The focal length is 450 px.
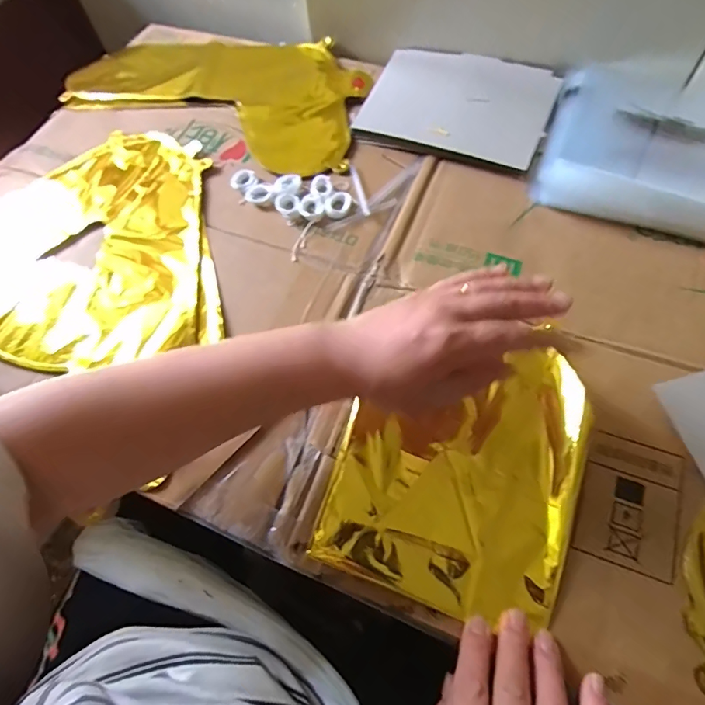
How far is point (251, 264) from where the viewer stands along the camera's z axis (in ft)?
1.458

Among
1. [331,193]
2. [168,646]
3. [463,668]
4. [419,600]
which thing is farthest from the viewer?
[331,193]

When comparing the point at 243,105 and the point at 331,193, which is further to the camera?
the point at 243,105

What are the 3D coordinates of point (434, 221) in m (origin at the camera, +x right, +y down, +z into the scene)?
(0.082, -0.131, 0.455)

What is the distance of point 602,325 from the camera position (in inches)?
15.12

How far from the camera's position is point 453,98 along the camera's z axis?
525 mm

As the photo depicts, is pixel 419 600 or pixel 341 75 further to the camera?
pixel 341 75

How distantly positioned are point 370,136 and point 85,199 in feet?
1.049

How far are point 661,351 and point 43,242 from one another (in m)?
0.586

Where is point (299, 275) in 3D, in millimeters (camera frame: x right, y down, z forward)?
(-51, -74, 433)

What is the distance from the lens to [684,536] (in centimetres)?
30.9

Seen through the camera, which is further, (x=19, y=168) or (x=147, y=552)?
(x=19, y=168)

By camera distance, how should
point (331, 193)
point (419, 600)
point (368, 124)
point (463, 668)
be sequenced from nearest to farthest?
point (463, 668) → point (419, 600) → point (331, 193) → point (368, 124)

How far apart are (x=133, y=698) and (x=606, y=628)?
0.338 m

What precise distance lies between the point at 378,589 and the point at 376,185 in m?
0.382

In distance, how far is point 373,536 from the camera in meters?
0.323

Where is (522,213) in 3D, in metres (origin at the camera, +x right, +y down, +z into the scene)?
(0.170, -0.139, 0.455)

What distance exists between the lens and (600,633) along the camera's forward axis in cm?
29.0

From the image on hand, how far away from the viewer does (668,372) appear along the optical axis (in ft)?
1.181

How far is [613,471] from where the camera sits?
0.335 metres

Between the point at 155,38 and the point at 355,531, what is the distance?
0.747m

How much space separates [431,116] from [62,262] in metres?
0.426

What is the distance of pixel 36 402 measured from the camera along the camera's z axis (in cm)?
24.0
